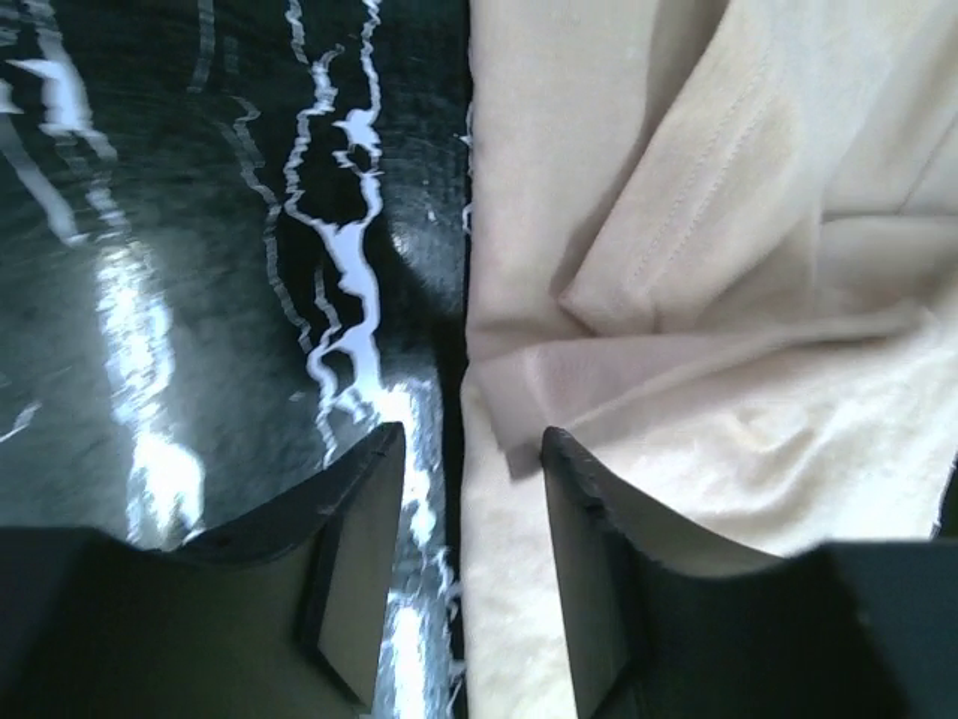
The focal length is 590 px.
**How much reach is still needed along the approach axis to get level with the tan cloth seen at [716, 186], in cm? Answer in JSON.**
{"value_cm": 6.4}

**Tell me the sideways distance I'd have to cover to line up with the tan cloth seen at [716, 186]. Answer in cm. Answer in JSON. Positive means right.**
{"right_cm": 6.8}

